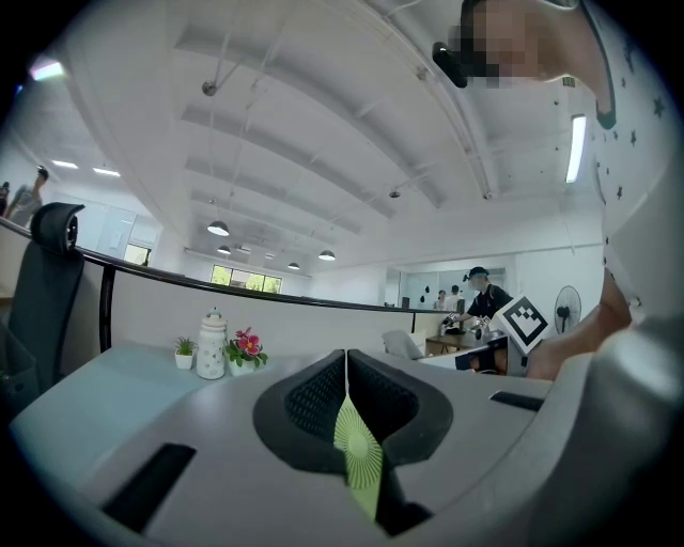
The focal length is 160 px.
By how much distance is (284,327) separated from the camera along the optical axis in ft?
2.088

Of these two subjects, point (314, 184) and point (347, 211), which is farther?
point (347, 211)

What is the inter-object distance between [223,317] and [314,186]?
393.3cm

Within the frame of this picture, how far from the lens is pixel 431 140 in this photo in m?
1.958

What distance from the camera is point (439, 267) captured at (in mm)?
4556

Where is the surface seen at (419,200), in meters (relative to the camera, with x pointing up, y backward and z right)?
(1.765, -3.501, 1.879)

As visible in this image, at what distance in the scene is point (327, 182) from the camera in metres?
3.468

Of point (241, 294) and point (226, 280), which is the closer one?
point (241, 294)

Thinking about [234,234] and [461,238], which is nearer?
[461,238]

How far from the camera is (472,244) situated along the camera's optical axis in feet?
9.449

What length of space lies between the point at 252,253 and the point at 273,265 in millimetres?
833

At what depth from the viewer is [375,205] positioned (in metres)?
4.018

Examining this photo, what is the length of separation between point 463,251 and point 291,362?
3.847 m

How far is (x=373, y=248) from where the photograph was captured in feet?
16.528

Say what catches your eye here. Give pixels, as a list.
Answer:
- fan [358, 450]

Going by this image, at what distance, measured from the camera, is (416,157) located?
7.839ft

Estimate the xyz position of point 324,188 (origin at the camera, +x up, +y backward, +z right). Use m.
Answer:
(2.094, -3.716, -0.435)

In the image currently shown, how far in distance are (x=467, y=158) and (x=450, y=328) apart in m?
2.538
